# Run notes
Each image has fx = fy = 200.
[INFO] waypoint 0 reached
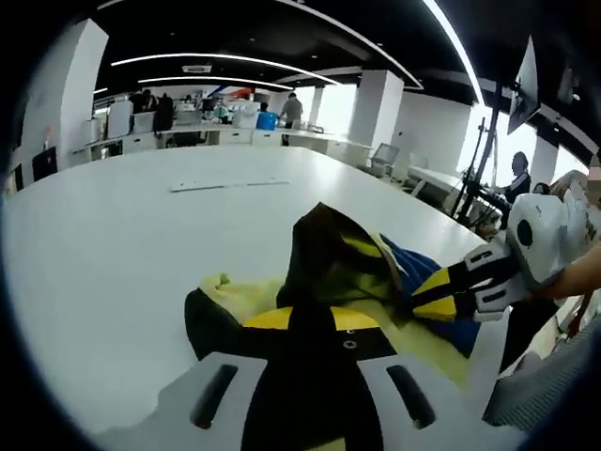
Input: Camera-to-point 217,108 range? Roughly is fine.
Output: 444 centimeters
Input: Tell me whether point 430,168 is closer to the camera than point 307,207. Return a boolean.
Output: False
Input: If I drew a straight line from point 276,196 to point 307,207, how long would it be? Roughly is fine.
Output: 8 centimeters
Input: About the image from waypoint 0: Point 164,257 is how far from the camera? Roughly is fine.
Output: 19 centimeters
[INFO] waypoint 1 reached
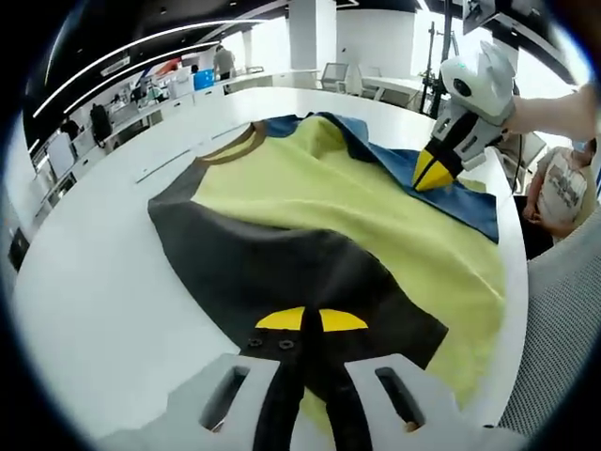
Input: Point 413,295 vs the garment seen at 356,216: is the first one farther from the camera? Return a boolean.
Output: False
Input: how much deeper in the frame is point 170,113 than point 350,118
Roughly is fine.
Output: 122 centimeters
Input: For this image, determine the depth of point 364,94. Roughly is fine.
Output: 204 centimeters
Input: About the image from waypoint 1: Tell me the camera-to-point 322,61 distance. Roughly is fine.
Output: 314 centimeters
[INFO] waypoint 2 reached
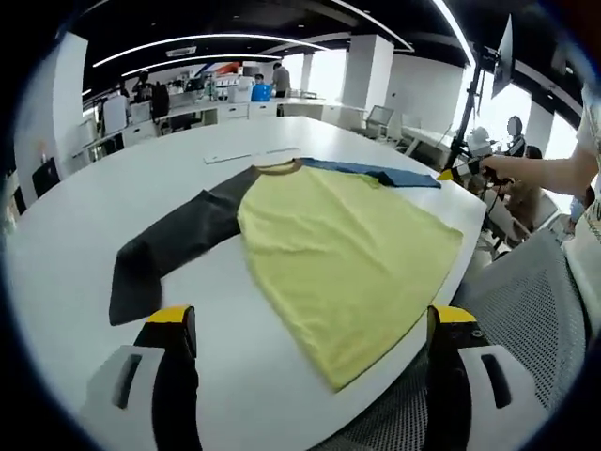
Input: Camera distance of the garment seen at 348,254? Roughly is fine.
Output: 26 centimeters
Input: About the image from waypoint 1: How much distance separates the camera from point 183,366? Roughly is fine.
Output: 9 centimeters
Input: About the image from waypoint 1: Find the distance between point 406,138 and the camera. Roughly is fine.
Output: 33 centimeters
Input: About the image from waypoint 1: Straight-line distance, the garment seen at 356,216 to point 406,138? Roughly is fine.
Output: 28 centimeters
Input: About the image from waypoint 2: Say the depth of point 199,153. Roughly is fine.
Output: 53 centimeters
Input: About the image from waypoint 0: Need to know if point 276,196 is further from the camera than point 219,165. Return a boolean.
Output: False
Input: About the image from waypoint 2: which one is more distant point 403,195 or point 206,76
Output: Point 206,76
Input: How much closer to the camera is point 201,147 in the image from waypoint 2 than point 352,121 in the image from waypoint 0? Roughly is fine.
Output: 361 centimeters
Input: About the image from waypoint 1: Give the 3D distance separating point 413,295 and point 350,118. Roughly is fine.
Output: 25 centimeters
